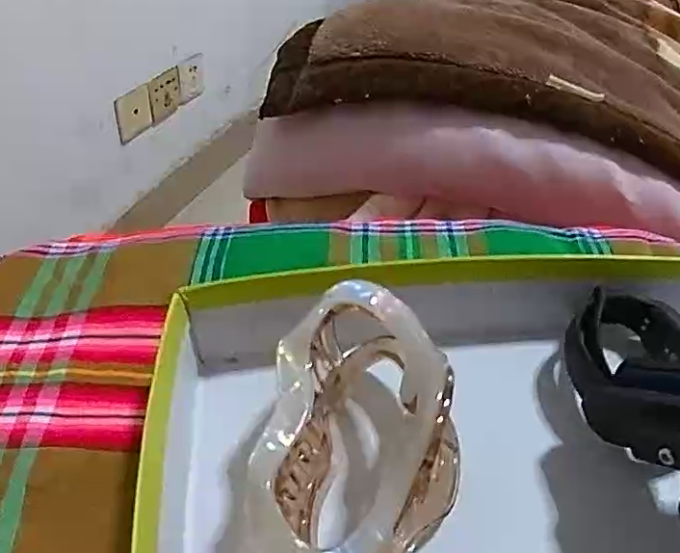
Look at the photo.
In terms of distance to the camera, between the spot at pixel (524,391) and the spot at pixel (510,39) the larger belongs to the spot at pixel (510,39).
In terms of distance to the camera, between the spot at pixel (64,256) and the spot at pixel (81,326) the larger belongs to the spot at pixel (64,256).
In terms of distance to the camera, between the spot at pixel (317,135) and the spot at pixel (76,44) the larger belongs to the spot at pixel (76,44).
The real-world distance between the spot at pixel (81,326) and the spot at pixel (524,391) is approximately 17.3 cm.
